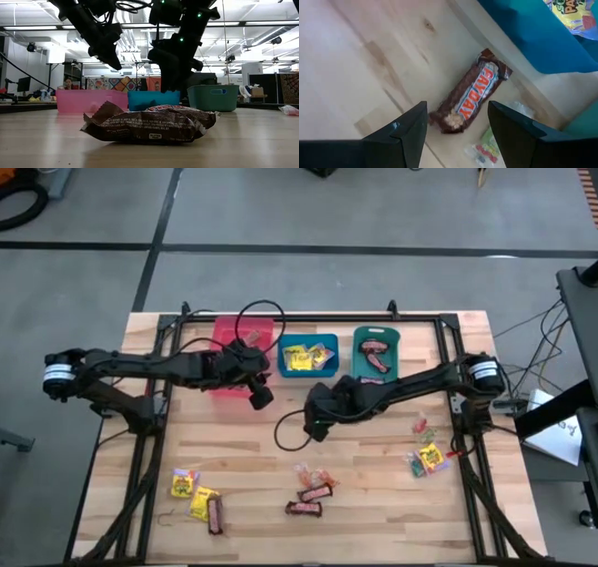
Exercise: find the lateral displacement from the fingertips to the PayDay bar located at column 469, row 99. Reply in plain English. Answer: The lateral move that lines the hand up with the PayDay bar located at column 469, row 99 is 1.1 centimetres to the right.
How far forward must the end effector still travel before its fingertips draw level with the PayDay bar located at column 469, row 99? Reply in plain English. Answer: Measured along the approach axis, the fingertips are short of the PayDay bar located at column 469, row 99 by 3.8 centimetres.
